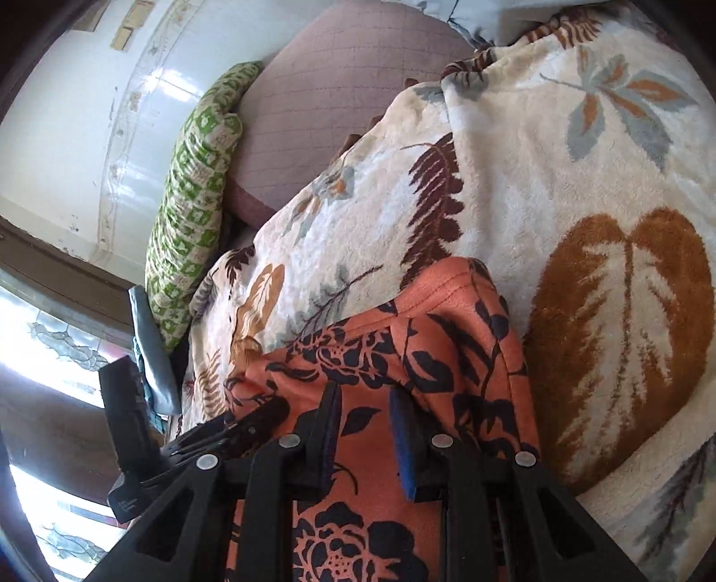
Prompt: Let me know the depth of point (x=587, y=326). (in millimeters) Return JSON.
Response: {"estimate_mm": 97}

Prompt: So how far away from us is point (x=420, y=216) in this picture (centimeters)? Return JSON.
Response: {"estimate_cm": 19.7}

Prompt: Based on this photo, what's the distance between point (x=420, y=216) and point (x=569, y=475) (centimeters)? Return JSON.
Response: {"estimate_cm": 19.2}

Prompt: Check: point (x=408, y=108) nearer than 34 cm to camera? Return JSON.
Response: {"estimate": true}

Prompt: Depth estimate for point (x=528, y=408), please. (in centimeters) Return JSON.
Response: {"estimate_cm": 8.4}

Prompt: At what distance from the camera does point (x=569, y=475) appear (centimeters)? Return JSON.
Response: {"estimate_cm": 7.8}

